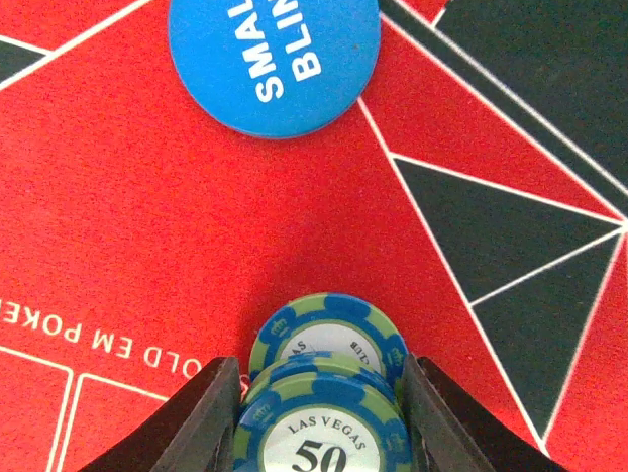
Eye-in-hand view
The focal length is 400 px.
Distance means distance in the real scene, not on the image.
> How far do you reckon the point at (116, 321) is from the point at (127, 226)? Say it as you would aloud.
One inch.
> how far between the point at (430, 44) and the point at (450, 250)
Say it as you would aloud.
Two inches.
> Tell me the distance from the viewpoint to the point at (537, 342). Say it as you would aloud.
Four inches.
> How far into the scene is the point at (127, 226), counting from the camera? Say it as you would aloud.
Four inches.
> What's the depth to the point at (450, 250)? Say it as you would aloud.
Four inches.
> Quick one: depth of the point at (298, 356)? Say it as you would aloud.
Three inches.
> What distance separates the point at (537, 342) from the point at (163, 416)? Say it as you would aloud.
Three inches.
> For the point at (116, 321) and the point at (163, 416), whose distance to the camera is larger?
The point at (116, 321).
